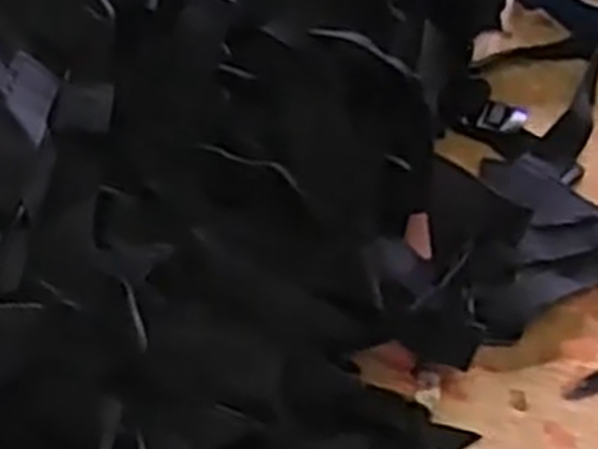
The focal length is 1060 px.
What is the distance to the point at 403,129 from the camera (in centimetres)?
54.6

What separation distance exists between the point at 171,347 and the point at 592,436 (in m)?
0.24

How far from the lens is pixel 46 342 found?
491mm

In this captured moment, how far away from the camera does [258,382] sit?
49.5 centimetres

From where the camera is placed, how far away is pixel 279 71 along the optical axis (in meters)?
0.54

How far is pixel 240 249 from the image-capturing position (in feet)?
1.65

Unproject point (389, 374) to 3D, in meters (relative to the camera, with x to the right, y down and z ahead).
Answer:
(0.051, 0.085, 0.602)

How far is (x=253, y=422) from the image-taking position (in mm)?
498

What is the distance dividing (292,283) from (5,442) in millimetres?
151

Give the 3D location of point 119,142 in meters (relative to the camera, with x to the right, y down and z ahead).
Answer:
(-0.091, -0.041, 0.532)

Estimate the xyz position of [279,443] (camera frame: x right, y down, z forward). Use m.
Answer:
(-0.009, 0.103, 0.505)

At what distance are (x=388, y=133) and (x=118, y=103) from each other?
138mm

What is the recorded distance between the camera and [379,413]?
55.6cm

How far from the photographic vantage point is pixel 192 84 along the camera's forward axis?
1.761ft

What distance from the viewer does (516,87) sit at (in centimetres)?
68.6
